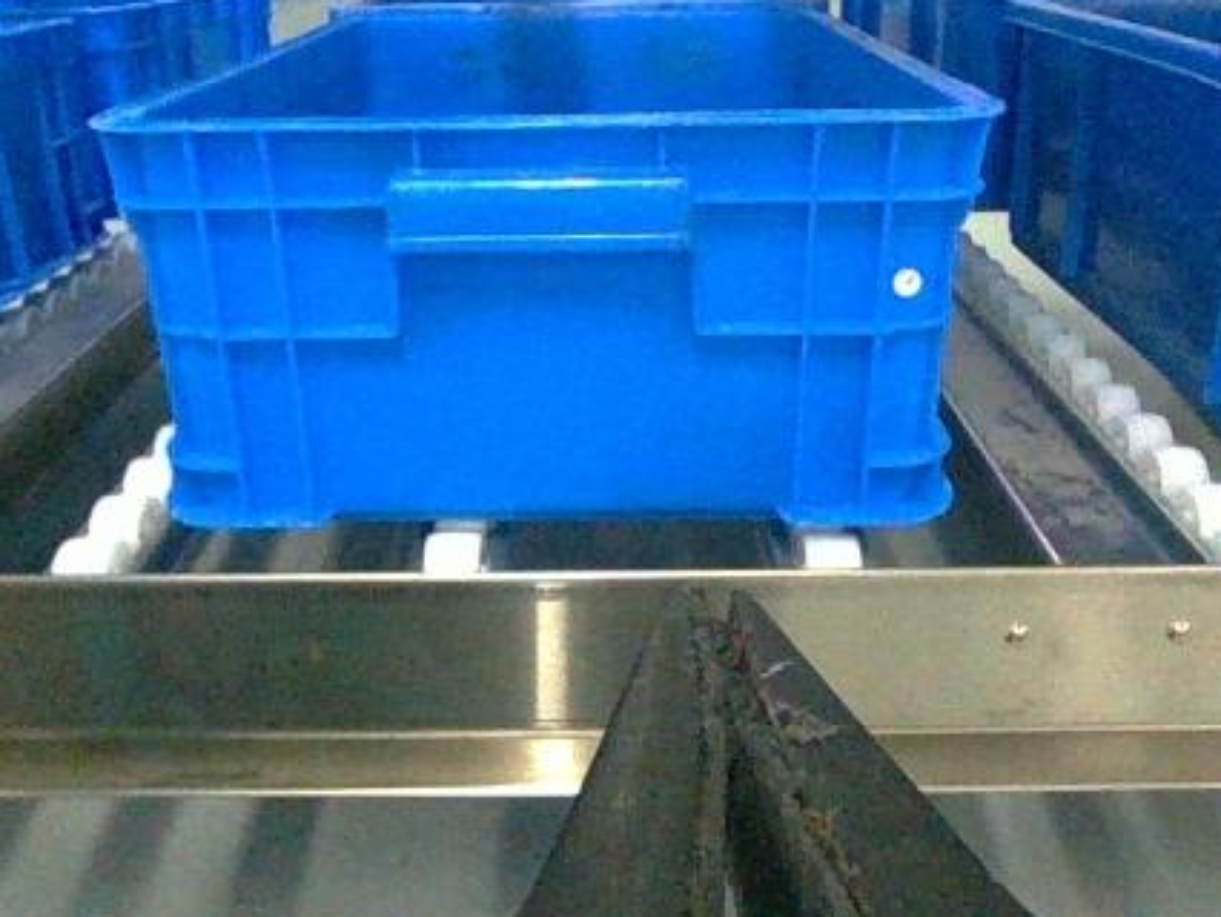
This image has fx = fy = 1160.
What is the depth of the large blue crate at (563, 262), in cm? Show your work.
Physical span ≈ 28.5 cm
Endpoints: (148, 265), (953, 261)
Span in pixels = √((953 - 148)² + (265 - 261)²) = 805 px
Distance from the camera = focal length × physical span / span in pixels = 1160 × 28.5 / 805 = 41.1 cm
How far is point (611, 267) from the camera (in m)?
0.398
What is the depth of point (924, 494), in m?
0.437
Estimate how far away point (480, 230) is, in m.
0.379
